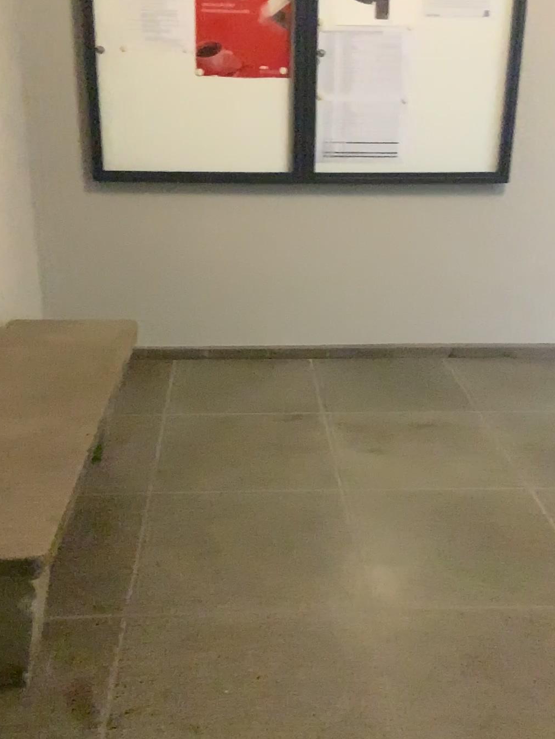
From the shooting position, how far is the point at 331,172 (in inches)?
160

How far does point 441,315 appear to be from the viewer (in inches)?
172

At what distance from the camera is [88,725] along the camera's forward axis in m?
2.01

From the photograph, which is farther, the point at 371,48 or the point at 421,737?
the point at 371,48

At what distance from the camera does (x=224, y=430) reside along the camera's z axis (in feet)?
11.7

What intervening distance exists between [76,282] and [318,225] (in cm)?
120

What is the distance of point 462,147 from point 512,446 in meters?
1.50

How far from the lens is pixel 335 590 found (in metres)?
2.53

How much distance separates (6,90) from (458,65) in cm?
197

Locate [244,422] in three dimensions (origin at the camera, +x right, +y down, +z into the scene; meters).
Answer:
(-0.14, 0.22, 3.64)

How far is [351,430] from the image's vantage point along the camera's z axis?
3.57 metres

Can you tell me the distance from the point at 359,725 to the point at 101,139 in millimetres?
2898

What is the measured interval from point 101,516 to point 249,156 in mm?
1931

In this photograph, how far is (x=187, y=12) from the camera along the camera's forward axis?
12.5 ft

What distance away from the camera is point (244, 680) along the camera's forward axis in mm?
2160

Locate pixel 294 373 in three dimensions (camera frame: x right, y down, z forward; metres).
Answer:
(0.08, 0.02, 4.18)

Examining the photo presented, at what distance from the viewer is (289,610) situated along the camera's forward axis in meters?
2.44

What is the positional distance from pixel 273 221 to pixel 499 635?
2.39m

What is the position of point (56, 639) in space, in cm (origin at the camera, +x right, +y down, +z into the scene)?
(-58, 71, 230)
